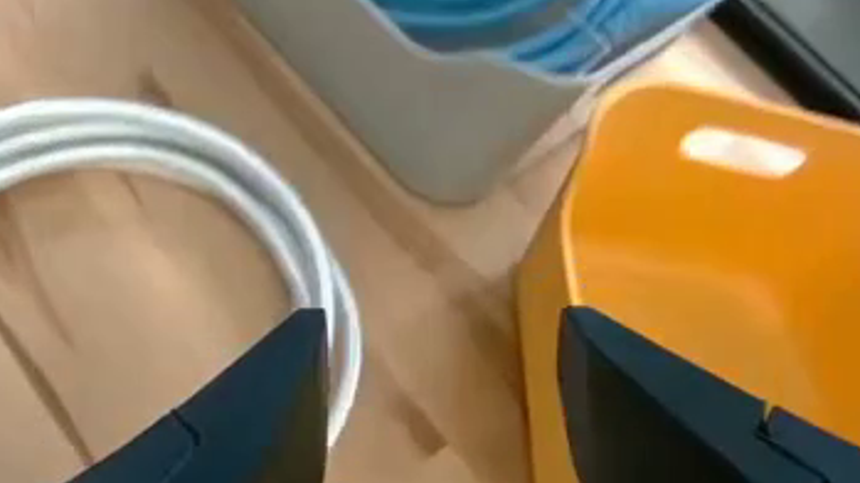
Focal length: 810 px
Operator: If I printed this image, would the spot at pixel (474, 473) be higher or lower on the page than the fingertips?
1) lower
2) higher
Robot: 1
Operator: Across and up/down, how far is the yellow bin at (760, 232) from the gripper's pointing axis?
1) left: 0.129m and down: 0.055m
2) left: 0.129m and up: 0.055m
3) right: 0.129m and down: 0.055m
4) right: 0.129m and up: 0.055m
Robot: 3
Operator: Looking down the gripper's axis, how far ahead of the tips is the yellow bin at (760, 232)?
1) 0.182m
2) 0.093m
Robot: 1
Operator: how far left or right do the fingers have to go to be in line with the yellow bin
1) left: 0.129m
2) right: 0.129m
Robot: 2
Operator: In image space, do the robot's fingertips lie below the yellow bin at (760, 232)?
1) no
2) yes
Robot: 2
